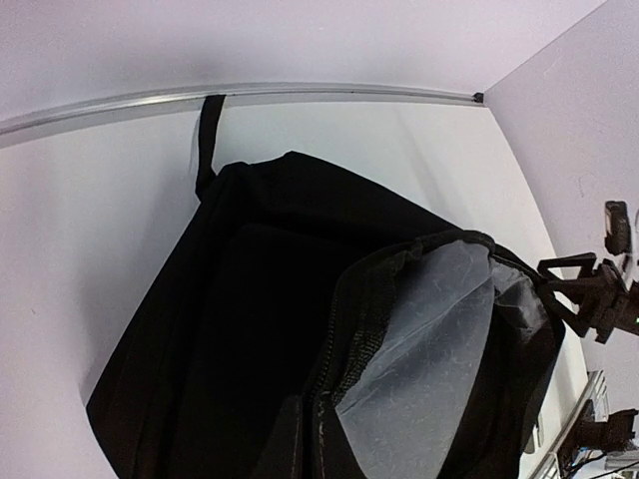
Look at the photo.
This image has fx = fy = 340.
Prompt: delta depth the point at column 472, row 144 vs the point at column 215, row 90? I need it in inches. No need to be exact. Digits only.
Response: 8

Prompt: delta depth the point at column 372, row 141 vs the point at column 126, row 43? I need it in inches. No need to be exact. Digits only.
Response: 8

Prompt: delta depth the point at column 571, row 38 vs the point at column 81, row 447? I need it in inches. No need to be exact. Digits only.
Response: 11

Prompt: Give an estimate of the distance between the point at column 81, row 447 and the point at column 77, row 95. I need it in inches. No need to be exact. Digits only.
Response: 14

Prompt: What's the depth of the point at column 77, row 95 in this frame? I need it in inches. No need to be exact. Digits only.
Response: 12

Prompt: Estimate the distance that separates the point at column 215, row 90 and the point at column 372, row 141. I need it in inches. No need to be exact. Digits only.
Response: 9

